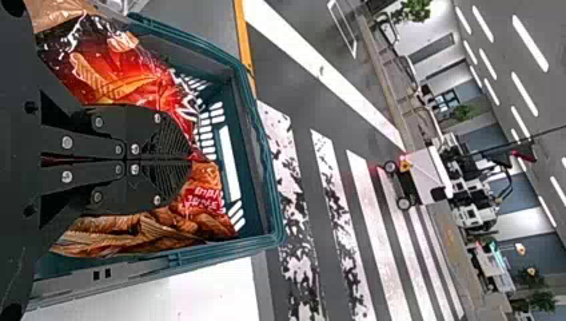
Question: Find the distance between point <545, 72> and the camera. Tell me briefly.
Answer: Roughly 17.2 feet.

Question: Find the distance between point <446, 26> and the camera. Tell me briefly.
Answer: Roughly 37.5 feet.

Question: Find the distance between point <462, 26> and the camera. Tell me briefly.
Answer: Roughly 34.4 feet.

Question: Find the distance between point <487, 170> and the camera. Tell me briefly.
Answer: Roughly 30.9 feet.

